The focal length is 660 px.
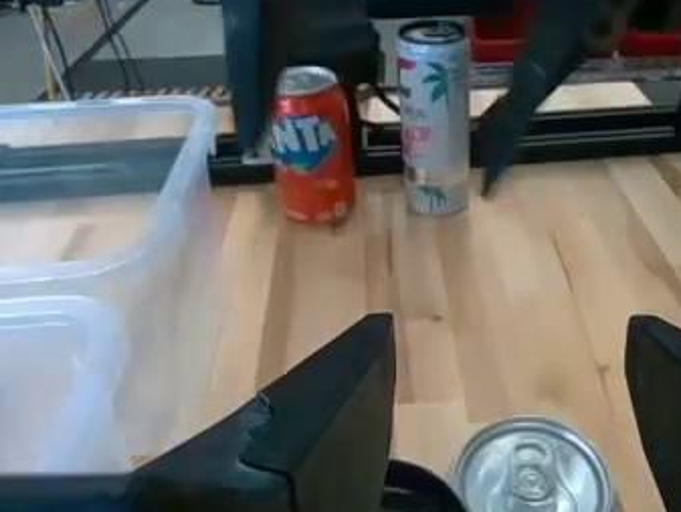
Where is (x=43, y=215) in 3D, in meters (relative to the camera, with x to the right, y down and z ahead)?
(-0.259, -0.037, 0.632)

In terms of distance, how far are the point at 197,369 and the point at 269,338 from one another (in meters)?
0.050

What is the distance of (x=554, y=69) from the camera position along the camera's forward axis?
0.657ft

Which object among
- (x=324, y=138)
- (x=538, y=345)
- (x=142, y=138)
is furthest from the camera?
(x=324, y=138)

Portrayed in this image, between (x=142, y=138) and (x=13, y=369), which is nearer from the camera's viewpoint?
(x=13, y=369)

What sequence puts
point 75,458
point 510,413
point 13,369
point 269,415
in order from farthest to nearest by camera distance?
1. point 510,413
2. point 13,369
3. point 75,458
4. point 269,415

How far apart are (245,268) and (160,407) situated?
0.155 m

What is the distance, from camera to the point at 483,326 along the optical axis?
1.474 ft

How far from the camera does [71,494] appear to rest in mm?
38

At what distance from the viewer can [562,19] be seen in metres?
0.189

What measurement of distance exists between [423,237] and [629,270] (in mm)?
167

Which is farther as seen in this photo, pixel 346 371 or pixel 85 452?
pixel 85 452

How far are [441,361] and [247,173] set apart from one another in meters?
0.295

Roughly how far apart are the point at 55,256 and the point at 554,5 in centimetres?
49.4

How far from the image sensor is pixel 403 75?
504 mm

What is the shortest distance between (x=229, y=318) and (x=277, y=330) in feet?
0.131

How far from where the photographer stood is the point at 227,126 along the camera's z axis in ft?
2.388

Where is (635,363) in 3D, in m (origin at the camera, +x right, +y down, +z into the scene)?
(0.046, 0.017, 0.096)

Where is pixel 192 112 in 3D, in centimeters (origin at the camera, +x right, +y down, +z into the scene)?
(-9.2, -9.2, 43.6)

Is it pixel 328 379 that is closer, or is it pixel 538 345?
pixel 328 379

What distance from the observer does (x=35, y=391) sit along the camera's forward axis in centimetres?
31.3

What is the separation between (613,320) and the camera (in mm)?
437

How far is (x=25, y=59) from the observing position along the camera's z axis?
350.3cm
